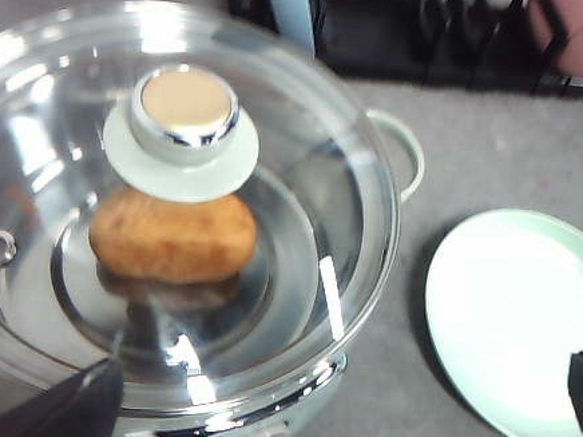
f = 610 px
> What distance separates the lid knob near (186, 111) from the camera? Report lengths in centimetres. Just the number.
27.6
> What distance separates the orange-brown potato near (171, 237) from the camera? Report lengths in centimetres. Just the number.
34.9
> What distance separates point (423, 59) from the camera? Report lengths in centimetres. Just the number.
60.0
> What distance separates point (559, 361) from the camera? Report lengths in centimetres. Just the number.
46.3
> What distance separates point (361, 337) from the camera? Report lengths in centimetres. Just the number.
44.6
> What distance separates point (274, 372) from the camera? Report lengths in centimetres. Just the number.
28.6
